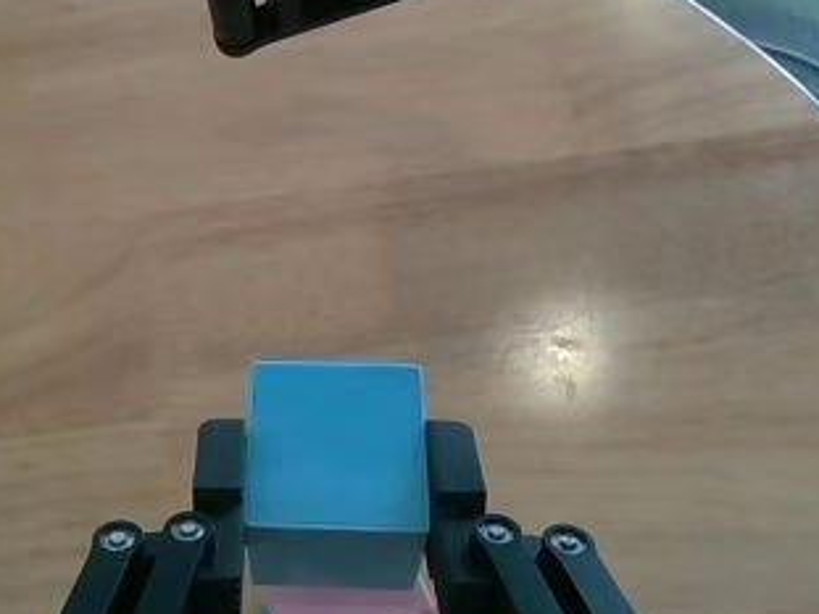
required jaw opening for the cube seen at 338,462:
28 mm
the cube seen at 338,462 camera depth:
165 mm
